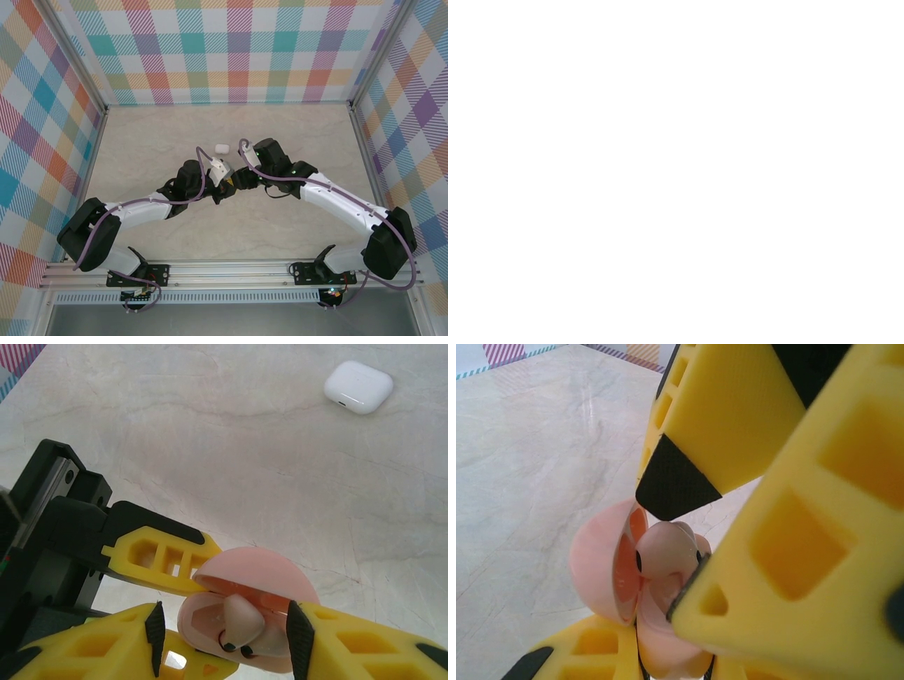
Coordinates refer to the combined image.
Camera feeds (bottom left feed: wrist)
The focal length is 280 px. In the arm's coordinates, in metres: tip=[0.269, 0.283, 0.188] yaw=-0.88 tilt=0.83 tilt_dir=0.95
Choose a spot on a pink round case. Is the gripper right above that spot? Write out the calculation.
Pink round case: at (255, 568)
Where the gripper would land: (230, 616)
Offset right in the image ≈ 0.011 m
Offset up in the image ≈ 0.016 m
Image right, in the arm's axes = (cos(yaw), sin(yaw)) = (cos(-0.88), sin(-0.88)) = (0.637, -0.771)
Image up, in the arm's axes = (-sin(yaw), cos(yaw)) = (0.771, 0.637)
Move = offset right × image right + offset up × image up = 0.011 × (0.637, -0.771) + 0.016 × (0.771, 0.637) = (0.019, 0.002) m
Goal = tip + move = (0.269, 0.283) + (0.019, 0.002) = (0.288, 0.285) m
Distance to move = √(0.019² + 0.002²) = 0.019 m
Lined up (within 0.02 m)? 0.019 < 0.02, so yes
